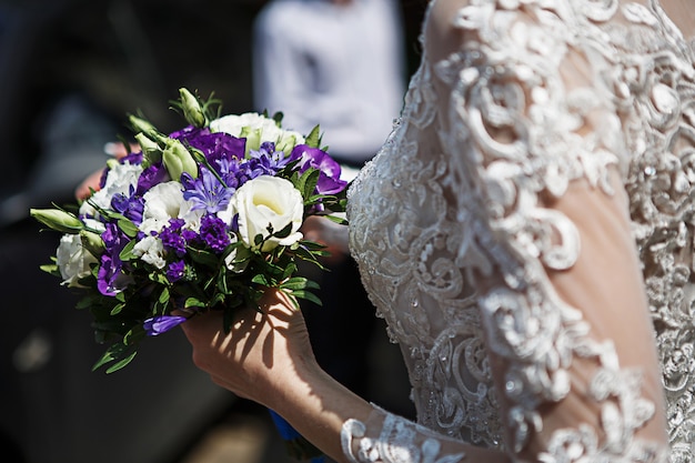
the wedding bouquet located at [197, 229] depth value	36 inches
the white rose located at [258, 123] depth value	41 inches
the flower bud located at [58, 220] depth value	39 inches
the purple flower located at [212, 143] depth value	39 inches
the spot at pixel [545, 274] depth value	30 inches
